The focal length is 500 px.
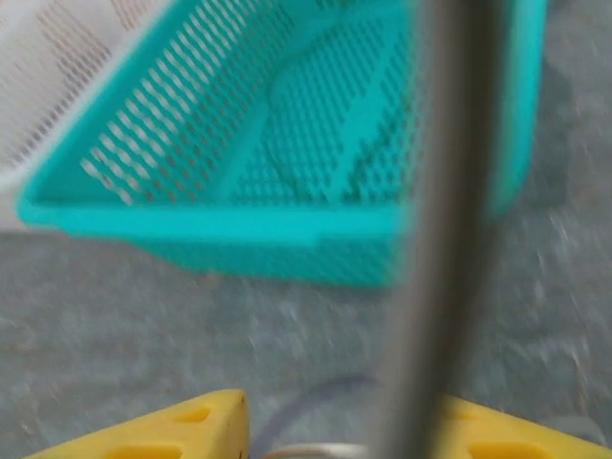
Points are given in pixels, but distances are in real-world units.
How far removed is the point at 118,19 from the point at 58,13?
64 millimetres

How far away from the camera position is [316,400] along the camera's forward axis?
245 mm

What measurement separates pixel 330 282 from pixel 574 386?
130 millimetres

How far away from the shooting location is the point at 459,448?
67 mm

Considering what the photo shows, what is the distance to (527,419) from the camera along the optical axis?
0.659 feet

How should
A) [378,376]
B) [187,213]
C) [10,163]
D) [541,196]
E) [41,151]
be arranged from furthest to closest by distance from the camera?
[10,163] > [41,151] > [541,196] > [378,376] > [187,213]

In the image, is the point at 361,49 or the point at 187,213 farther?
the point at 361,49

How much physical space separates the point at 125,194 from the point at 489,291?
22.5cm

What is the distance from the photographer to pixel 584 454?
2.55 inches

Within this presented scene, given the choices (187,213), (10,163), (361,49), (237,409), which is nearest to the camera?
(237,409)

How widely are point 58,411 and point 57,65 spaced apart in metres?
0.402

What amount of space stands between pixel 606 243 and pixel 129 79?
296 mm

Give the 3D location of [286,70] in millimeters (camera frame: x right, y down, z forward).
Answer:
(-17, -141, 436)

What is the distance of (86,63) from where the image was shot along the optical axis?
1.904ft

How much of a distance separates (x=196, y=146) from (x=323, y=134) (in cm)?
9.3

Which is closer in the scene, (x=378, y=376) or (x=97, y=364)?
(x=378, y=376)

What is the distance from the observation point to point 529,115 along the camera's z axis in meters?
0.158

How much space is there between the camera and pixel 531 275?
0.237m

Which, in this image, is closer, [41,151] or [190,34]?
[41,151]

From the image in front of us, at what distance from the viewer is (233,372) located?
10.83 inches

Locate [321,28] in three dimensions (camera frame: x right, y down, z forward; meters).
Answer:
(0.015, -0.188, 0.459)

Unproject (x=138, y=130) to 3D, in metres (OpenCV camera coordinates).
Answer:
(-0.110, -0.065, 0.328)

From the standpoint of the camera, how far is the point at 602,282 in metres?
0.221
